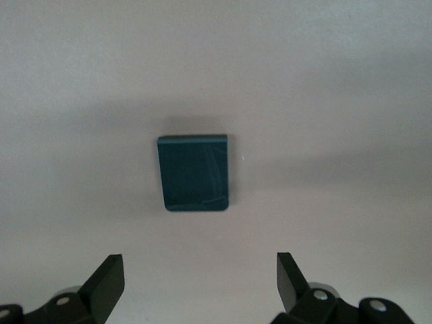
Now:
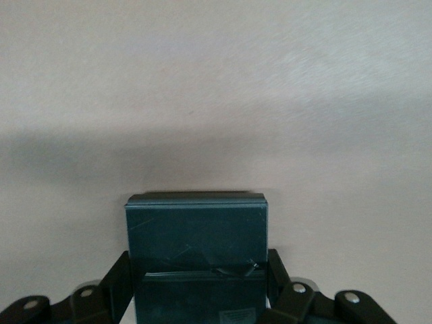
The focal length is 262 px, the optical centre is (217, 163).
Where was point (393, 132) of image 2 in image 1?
[313, 95]
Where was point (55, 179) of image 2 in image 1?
[129, 127]
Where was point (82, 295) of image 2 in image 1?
on the gripper
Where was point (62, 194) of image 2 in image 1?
[133, 135]
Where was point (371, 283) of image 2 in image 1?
[305, 182]
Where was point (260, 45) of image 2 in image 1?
[235, 49]
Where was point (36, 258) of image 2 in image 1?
[121, 171]
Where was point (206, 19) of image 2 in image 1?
[204, 36]
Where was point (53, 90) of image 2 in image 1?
[126, 79]
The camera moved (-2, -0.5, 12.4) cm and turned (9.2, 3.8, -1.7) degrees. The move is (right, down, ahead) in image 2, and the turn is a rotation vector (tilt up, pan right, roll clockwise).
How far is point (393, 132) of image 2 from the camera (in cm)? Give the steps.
In image 1: (313, 95)
Lens distortion: small
Corrected for the turn = (313, 95) rotated by (-9.2, -3.8, 1.7) degrees = (293, 142)
Shift in x = 293 − 393 = -100 px
Pixels from centre = 293 − 217 = 76 px
Depth = (focal length × move right − pixels from centre × move ahead) ÷ shift = (262 × (-2) − 76 × 12.4) ÷ (-100) = (-524 − 942.4) ÷ (-100) = -1466.4 ÷ (-100) = 14.7 cm
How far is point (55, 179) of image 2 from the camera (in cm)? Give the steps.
In image 1: (129, 127)
Lens distortion: small
Corrected for the turn = (129, 127) rotated by (-9.2, -3.8, 1.7) degrees = (111, 166)
Shift in x = 111 − 55 = 56 px
Pixels from centre = 111 − 217 = -106 px
Depth = (focal length × move right − pixels from centre × move ahead) ÷ shift = (262 × (-2) − (-106) × 12.4) ÷ 56 = (-524 − (-1314.4)) ÷ 56 = 790.4 ÷ 56 = 14.1 cm
